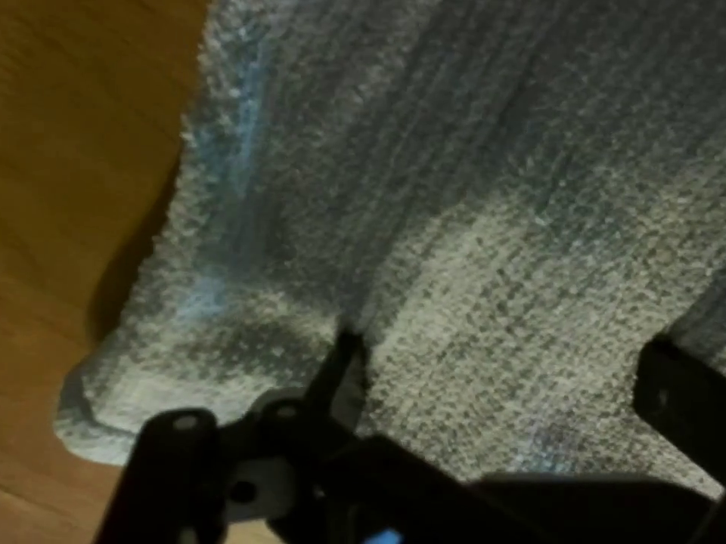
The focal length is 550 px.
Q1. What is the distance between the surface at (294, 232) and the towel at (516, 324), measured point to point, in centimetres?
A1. Roughly 6.1 centimeters

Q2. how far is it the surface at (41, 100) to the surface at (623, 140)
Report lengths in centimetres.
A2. Roughly 14.0 centimeters

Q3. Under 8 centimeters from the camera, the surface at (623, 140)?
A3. No

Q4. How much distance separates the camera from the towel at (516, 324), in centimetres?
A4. Roughly 13.9 centimeters

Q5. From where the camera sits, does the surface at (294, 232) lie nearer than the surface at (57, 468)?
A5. Yes

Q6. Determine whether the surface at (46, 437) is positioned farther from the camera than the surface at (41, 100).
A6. Yes

